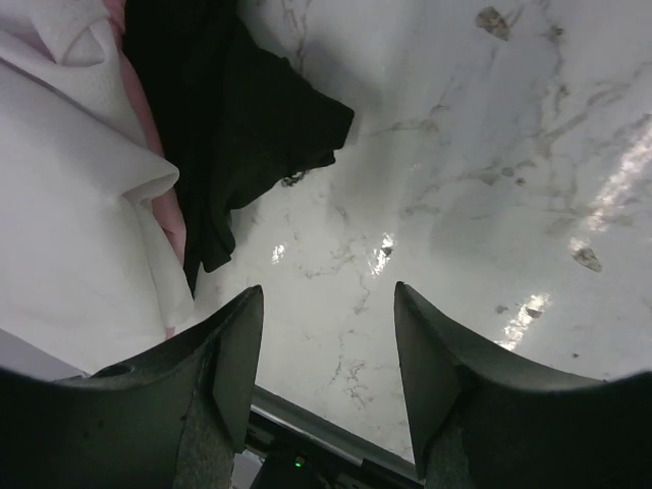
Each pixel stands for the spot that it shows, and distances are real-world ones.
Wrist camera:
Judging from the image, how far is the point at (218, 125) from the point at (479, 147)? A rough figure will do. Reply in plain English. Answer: The distance from the point at (218, 125) to the point at (479, 147) is 3 in.
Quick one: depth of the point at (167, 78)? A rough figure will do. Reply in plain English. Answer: The point at (167, 78) lies at roughly 5 in from the camera.
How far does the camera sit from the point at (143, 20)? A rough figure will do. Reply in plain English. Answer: The distance between the lens and the point at (143, 20) is 5 in.
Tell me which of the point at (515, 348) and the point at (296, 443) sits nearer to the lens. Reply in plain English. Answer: Between the point at (296, 443) and the point at (515, 348), the nearer to the camera turns out to be the point at (515, 348).
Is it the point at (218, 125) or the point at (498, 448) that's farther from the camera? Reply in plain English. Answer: Of the point at (218, 125) and the point at (498, 448), the one farther from the camera is the point at (218, 125).
